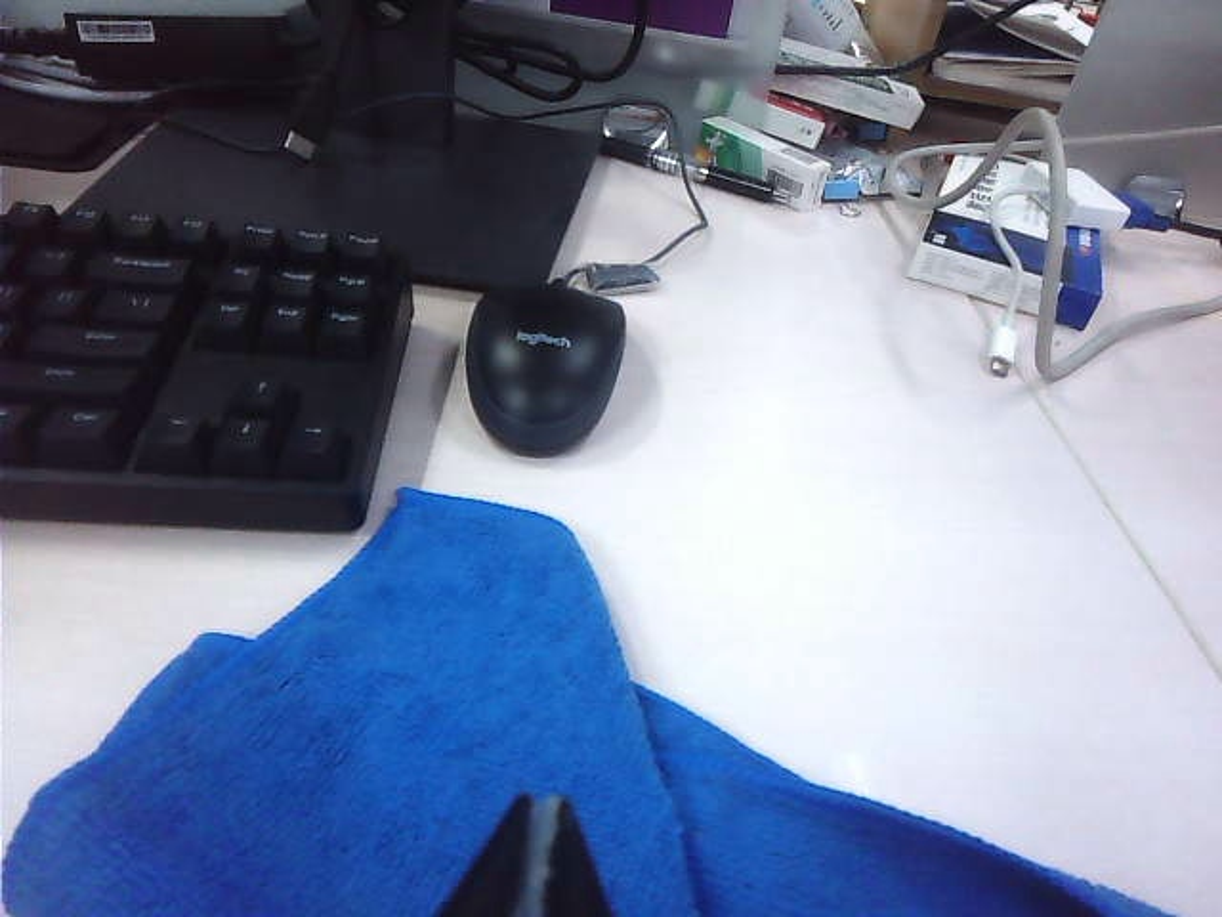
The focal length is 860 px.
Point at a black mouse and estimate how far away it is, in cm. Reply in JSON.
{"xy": [545, 344], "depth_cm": 31.8}
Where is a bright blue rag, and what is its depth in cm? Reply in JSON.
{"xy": [325, 765], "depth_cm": 20.2}
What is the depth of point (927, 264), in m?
0.478
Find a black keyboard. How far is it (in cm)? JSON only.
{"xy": [197, 377], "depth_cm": 28.6}
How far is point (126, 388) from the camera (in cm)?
26.8
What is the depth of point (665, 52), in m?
0.544
